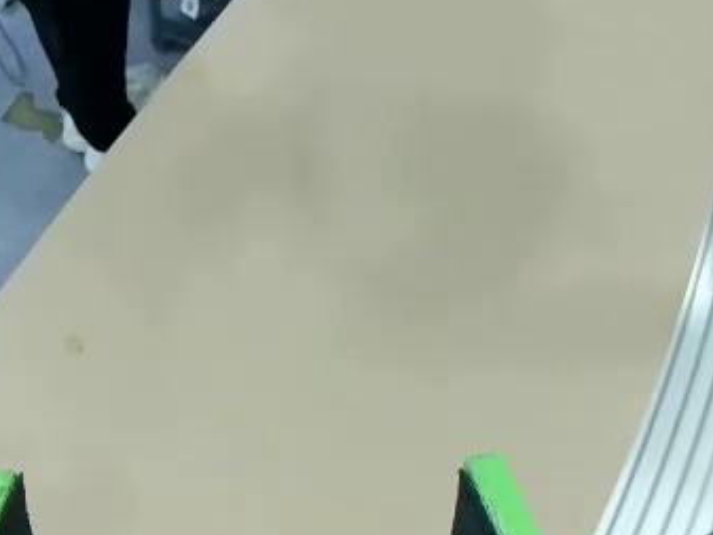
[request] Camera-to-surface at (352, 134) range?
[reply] 79.7 cm.
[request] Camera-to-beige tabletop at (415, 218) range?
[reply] 75.5 cm.
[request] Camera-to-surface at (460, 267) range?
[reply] 73.4 cm.
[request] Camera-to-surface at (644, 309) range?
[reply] 72.2 cm.
